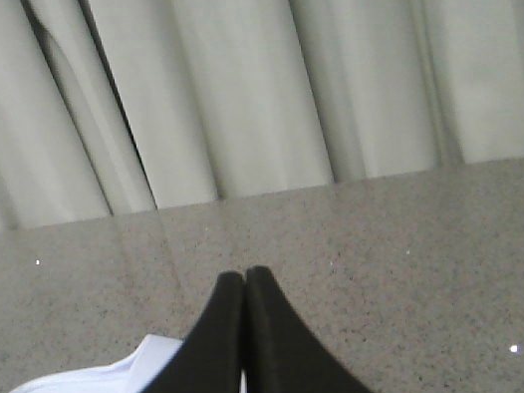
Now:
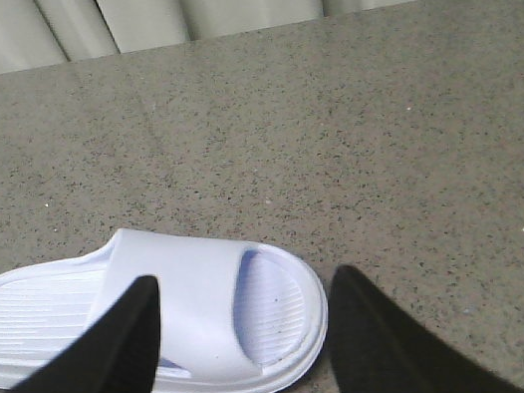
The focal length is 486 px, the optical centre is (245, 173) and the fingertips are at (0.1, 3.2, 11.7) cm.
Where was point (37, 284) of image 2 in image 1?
[66, 390]
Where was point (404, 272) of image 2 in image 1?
[405, 385]
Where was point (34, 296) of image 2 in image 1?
out of view
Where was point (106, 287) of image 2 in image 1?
[126, 389]
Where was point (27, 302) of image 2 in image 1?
out of view
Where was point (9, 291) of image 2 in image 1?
out of view
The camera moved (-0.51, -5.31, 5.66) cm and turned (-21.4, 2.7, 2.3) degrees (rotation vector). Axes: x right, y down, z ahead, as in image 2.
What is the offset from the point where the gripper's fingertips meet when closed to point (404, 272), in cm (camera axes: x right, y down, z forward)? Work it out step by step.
Same point in image 1: (405, 385)
Lens distortion: small
Corrected for the turn = (405, 385) rotated by (21.4, -2.7, -2.3) degrees = (372, 185)
Disparity in y = 185 - 272 = -87 px
Pixels from centre = 185 - 173 = 12 px
Depth = (focal length × move down - pixels from centre × move ahead) / disparity = (486 × (-5.31) - 12 × 5.66) / (-87) = (-2580.66 - 67.92) / (-87) = -2648.58 / (-87) = 30.4 cm
Right of the camera = (x - centre x) × depth / focal length = (404 - 245) × 30.4 / 486 = 9.9 cm
Down from the camera = (y - centre y) × depth / focal length = (272 - 173) × 30.4 / 486 = 6.2 cm
From the fingertips = (right, down, depth) - fingertips = (9.9, 6.2, 30.4) - (0.1, 3.2, 11.7) = (9.8, 3.0, 18.7) cm
Between the fingers? no
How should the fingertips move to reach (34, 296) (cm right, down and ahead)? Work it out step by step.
Same point in image 1: out of view, so can't triangulate
Estimated depth ≈ 32.0 cm
Right of the camera = (x - centre x) × depth / focal length = (34 - 245) × 32.0 / 486 = -13.9 cm
Down from the camera = (y - centre y) × depth / focal length = (296 - 173) × 32.0 / 486 = 8.1 cm
From the fingertips = (right, down, depth) - fingertips = (-13.9, 8.1, 32.0) - (0.1, 3.2, 11.7) = (-14.0, 4.9, 20.3) cm
Between the fingers? no
